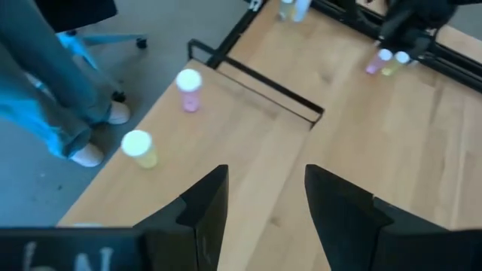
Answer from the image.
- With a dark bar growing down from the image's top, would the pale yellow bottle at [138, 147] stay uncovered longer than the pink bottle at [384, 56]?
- Yes
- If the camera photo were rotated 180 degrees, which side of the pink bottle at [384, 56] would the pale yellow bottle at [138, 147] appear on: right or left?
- Right
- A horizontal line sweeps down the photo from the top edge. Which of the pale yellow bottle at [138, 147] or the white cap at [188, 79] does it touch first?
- The white cap
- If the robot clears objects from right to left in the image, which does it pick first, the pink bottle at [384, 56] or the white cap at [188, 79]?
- The pink bottle
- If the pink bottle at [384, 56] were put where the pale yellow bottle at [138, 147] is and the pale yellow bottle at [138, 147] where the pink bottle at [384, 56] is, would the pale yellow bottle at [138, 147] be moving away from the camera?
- Yes
